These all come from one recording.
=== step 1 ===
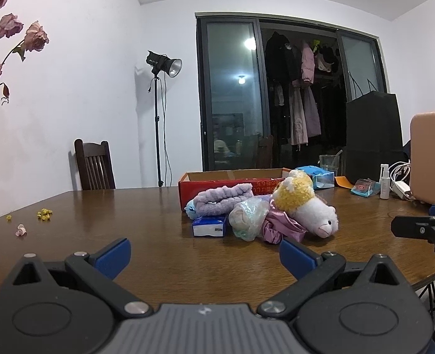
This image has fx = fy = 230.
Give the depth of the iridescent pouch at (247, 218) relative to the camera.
Estimated at 0.35 m.
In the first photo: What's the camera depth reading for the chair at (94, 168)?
It's about 1.13 m away.
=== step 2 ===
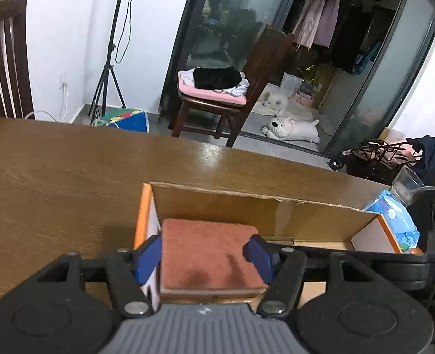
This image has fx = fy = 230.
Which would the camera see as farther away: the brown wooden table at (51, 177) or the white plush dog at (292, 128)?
The white plush dog is deeper.
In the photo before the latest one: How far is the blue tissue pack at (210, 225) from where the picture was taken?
0.38 m from the camera.
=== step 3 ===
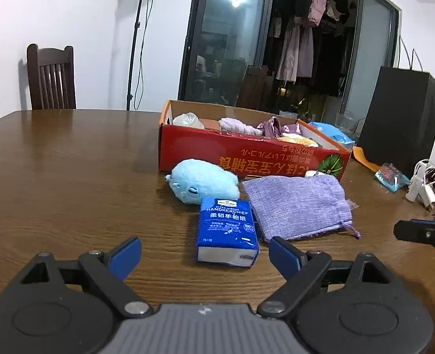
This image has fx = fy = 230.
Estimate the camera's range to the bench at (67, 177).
Looks like 0.28 m.
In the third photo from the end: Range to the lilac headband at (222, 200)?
It's 0.40 m away.
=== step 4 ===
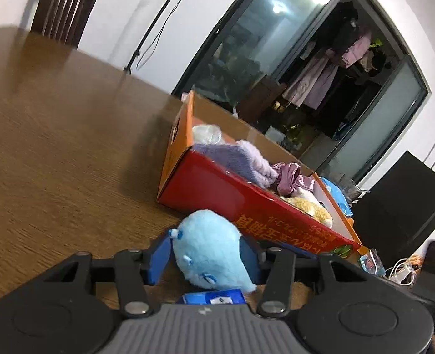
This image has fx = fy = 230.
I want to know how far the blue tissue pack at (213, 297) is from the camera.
0.15 m.
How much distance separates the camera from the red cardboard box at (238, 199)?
I'd say 0.24 m.
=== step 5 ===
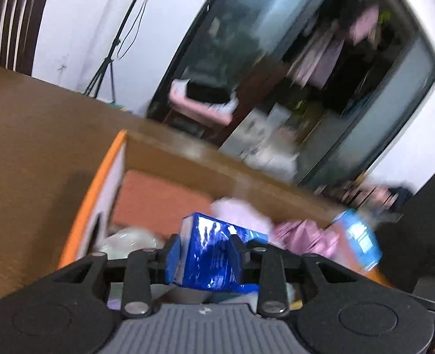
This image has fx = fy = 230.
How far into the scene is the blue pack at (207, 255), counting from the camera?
Roughly 0.14 m from the viewpoint.
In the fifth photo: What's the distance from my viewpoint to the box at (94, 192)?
Depth: 0.14 m.
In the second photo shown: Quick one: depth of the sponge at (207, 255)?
It's roughly 0.20 m from the lens.
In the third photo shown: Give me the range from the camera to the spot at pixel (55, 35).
I'd estimate 0.71 m.
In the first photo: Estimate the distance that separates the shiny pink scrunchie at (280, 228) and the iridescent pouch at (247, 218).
Somewhere around 0.05 m.
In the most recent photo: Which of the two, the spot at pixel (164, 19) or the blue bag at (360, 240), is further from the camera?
The spot at pixel (164, 19) is the farther one.
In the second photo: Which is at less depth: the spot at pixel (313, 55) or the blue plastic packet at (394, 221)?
It's the blue plastic packet at (394, 221).
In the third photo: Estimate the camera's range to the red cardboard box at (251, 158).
I'd say 0.35 m.
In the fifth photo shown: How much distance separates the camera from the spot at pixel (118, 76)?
That's 1.42 m.
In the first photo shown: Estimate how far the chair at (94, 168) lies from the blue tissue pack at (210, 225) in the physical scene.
I get 0.99 m.
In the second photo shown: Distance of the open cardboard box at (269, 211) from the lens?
0.24 m, roughly.
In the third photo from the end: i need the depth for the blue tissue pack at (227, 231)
Around 0.20 m.
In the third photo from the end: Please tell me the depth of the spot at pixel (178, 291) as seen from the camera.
0.17 m from the camera.
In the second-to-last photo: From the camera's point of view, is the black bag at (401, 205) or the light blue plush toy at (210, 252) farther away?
Farther: the black bag
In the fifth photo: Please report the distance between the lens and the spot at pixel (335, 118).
Roughly 3.02 m from the viewpoint.
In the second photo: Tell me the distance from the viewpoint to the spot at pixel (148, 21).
I'd say 1.18 m.
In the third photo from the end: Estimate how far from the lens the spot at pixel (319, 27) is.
Its depth is about 2.63 m.
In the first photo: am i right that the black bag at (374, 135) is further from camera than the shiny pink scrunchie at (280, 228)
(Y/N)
Y.
